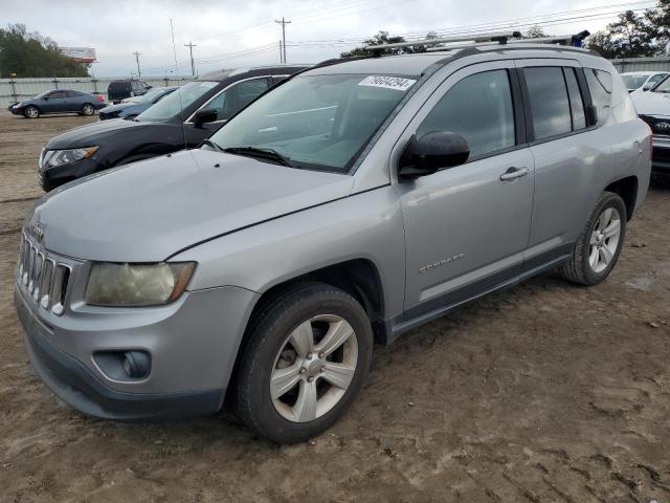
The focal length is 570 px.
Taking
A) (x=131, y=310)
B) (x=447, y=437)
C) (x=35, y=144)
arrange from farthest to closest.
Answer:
(x=35, y=144) → (x=447, y=437) → (x=131, y=310)

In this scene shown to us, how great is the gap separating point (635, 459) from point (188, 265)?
216cm

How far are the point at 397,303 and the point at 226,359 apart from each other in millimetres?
1004

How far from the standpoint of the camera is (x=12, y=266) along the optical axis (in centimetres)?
529

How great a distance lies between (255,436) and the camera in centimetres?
278

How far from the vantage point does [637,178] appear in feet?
14.9

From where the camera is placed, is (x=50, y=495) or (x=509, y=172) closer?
(x=50, y=495)

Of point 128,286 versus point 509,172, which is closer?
point 128,286

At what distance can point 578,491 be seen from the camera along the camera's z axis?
2.38 m

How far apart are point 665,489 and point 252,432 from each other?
1804mm

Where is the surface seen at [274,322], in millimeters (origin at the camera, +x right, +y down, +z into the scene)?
(-254, 298, 2389)

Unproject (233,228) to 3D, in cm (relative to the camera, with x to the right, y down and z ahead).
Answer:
(-41, -9, 233)

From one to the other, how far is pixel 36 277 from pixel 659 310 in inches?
161

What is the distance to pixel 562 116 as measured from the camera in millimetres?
3877

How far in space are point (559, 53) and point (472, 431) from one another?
107 inches

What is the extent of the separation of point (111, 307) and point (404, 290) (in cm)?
144

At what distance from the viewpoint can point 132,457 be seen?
2641mm

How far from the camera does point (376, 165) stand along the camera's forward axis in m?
2.80

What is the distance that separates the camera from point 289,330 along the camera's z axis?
2457 millimetres

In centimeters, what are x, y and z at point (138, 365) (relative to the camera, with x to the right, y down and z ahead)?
(-76, 44, 219)

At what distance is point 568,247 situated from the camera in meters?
4.12

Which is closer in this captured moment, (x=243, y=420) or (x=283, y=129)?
(x=243, y=420)

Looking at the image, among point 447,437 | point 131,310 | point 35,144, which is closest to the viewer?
point 131,310
